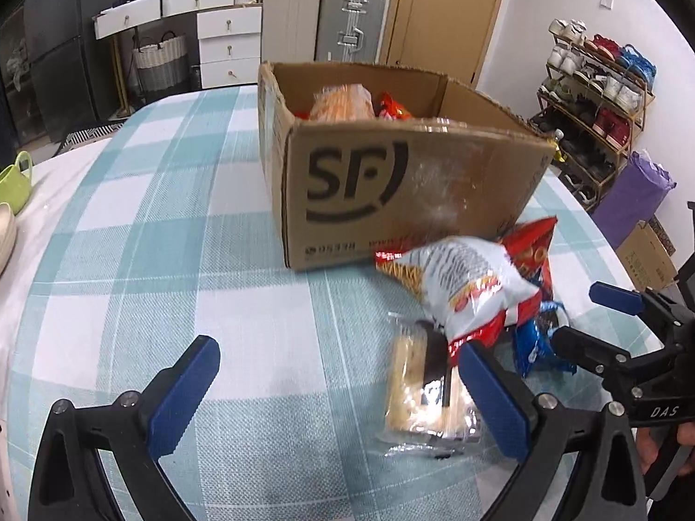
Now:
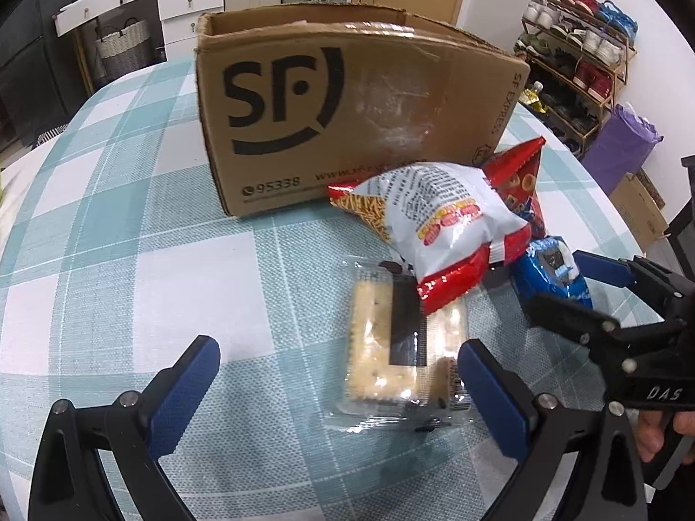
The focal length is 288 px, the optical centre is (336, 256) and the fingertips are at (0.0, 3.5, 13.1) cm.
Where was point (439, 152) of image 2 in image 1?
[470, 225]
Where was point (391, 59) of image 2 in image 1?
[445, 151]
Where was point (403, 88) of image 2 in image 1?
[450, 175]
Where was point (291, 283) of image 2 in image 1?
[341, 332]
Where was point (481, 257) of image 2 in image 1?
[498, 321]
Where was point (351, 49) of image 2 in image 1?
[416, 143]
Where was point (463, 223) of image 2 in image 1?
[486, 295]
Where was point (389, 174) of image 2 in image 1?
[429, 248]
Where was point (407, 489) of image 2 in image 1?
[424, 505]
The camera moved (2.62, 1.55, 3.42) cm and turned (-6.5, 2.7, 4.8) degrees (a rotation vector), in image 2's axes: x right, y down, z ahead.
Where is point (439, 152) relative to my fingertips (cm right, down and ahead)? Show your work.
Same point in image 1: (470, 225)
Lens distortion: too large to triangulate
Depth by eye ≈ 19.9 cm
Right of the camera ≈ 7.9 cm
Down from the camera ≈ -7.9 cm
From the fingertips = (right, down, depth) - fingertips = (7.9, -7.9, 19.9) - (0.0, 3.5, 13.1) = (7.9, -11.4, 6.8) cm
Between the fingers? no
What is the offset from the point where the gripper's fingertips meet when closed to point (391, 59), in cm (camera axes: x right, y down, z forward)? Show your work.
Same point in image 1: (445, 151)
Lens distortion: too large to triangulate
Depth by eye ≈ 12.6 cm
Right of the camera ≈ 2.9 cm
Down from the camera ≈ -10.6 cm
From the fingertips = (right, down, depth) - fingertips = (2.9, -10.6, 12.6) - (0.0, 3.5, 13.1) = (2.9, -14.1, -0.5) cm
Between the fingers? no
